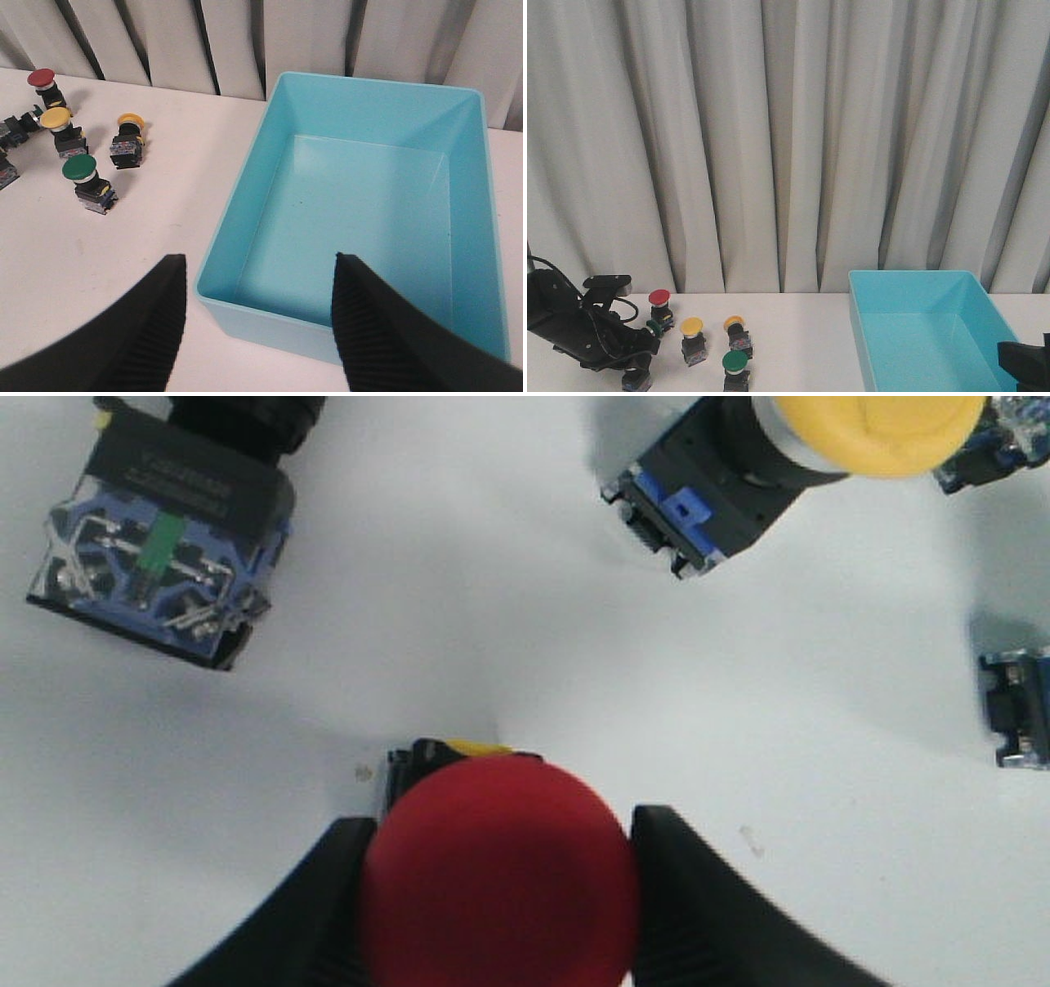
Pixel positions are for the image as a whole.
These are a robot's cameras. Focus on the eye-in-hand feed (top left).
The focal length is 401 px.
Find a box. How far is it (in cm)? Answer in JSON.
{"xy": [244, 172], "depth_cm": 41.4}
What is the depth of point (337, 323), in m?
0.110
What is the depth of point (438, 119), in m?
0.515
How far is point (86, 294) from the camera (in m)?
0.456
